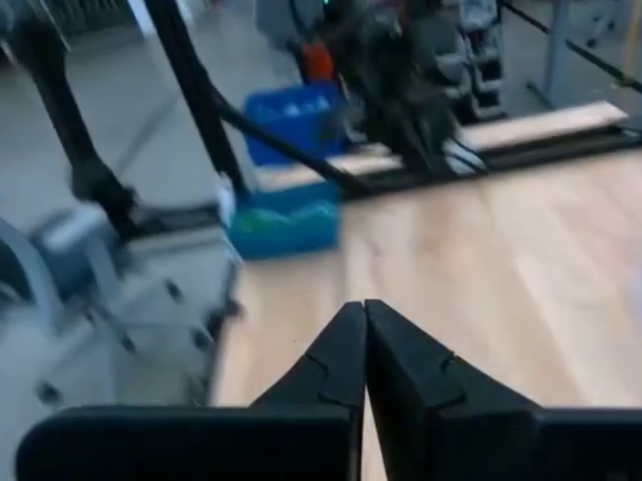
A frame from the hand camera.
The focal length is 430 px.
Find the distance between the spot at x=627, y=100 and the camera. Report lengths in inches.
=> Close to 97.8 inches.
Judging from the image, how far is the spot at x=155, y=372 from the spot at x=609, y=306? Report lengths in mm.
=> The distance is about 1527 millimetres.
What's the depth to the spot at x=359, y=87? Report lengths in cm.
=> 41.2 centimetres from the camera.
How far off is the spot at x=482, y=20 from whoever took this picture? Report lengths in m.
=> Depth: 2.118 metres.
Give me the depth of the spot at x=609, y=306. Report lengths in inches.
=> It's roughly 20.6 inches from the lens.
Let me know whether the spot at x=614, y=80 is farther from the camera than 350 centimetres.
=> no
